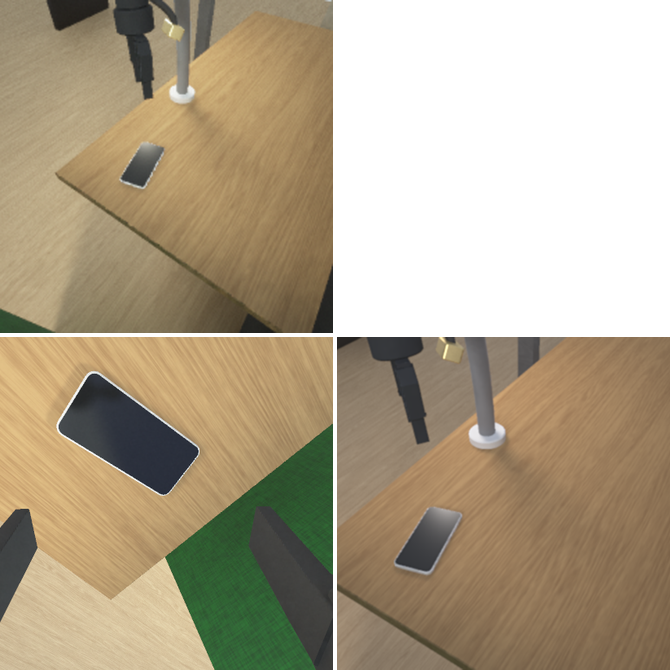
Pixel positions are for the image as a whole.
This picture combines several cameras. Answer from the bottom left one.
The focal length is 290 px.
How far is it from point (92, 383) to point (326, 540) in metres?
0.62

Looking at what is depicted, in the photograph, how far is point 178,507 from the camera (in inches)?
15.41

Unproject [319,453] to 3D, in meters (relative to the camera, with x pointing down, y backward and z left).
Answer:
(-0.142, -0.866, -0.430)

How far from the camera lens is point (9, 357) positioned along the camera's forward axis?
260 mm

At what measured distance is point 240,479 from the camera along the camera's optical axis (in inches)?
15.66

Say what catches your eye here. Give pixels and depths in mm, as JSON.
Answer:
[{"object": "phone", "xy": [126, 435], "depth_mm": 319}]

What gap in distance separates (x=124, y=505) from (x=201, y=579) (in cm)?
52.0

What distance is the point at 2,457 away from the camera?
299 mm

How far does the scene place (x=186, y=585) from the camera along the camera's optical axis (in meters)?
0.84

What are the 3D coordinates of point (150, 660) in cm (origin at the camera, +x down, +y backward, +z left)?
(101.4, -191.8, 10.4)

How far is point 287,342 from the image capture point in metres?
0.33

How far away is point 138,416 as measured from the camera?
0.31 m

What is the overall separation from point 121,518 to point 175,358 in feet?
0.65

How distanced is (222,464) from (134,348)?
0.571 ft

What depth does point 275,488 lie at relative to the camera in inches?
34.56
